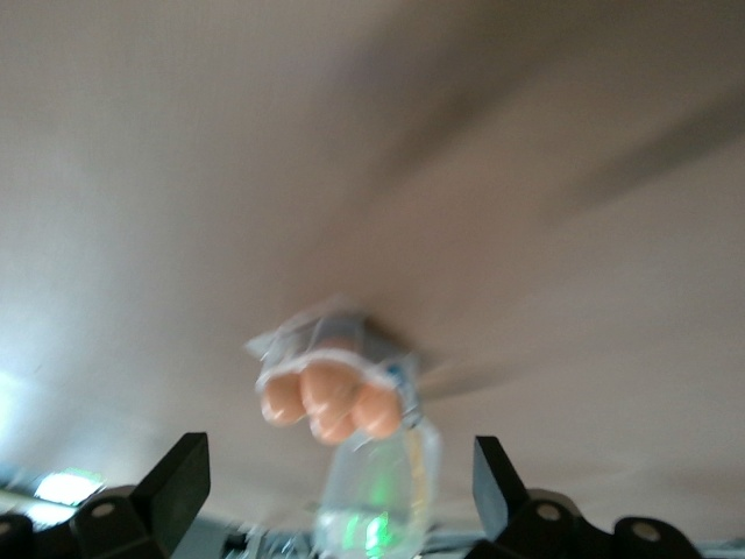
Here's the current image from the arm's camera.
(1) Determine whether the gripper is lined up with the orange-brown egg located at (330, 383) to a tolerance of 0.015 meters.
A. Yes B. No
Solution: B. No
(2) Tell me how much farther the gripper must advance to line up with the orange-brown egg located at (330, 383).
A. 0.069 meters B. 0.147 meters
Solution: B. 0.147 meters
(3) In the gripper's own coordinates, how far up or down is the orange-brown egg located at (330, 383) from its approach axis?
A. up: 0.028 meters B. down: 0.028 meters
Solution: B. down: 0.028 meters
